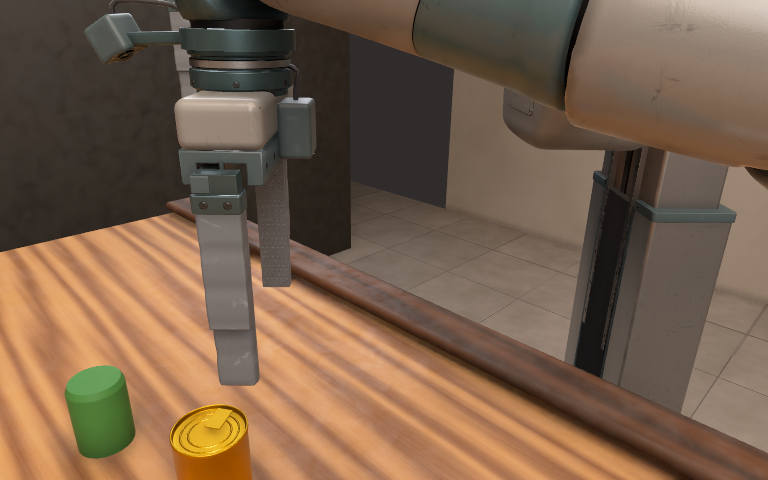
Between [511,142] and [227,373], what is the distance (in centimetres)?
309.2

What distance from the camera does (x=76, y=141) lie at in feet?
6.205

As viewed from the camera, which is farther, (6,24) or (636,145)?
(6,24)

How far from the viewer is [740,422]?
1742mm

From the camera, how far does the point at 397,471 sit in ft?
1.780

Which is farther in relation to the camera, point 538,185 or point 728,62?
point 538,185

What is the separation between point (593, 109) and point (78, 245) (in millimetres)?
1115

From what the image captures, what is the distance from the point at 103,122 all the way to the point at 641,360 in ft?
6.195

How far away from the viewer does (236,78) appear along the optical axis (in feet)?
1.034

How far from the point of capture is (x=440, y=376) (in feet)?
2.266

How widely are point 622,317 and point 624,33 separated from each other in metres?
0.791

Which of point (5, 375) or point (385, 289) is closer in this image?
point (5, 375)

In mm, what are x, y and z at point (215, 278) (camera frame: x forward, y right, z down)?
(309, -97, 22)

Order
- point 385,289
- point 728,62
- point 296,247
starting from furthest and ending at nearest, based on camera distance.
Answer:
point 296,247
point 385,289
point 728,62

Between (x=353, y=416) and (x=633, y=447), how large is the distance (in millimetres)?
302

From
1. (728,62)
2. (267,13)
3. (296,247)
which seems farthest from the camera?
(296,247)

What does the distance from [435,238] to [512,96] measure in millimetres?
2394

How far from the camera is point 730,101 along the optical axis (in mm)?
172

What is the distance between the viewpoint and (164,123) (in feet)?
6.878

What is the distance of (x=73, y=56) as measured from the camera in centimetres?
181.4

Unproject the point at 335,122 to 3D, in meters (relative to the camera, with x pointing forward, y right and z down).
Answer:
(2.716, -0.245, -0.594)

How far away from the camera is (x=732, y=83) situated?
16.9 cm

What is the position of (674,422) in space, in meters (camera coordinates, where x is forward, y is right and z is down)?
(0.580, 0.314, 0.197)
